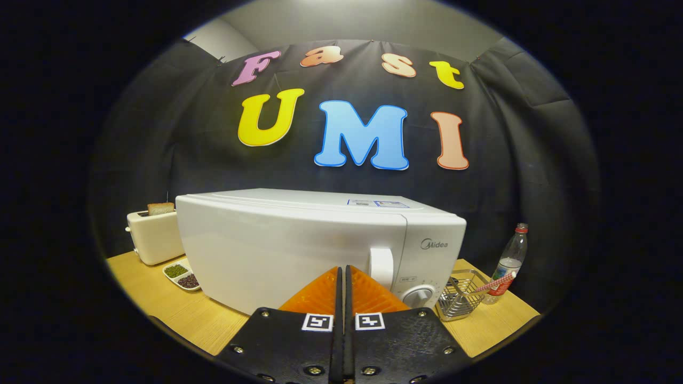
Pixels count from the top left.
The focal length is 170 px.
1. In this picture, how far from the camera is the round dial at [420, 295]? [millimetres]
153 mm
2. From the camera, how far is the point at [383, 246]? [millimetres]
155 mm
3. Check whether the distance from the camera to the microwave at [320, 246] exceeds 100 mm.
yes
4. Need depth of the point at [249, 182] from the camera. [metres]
0.622 m
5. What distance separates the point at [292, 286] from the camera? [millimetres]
169 mm
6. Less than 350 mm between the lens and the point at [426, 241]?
yes
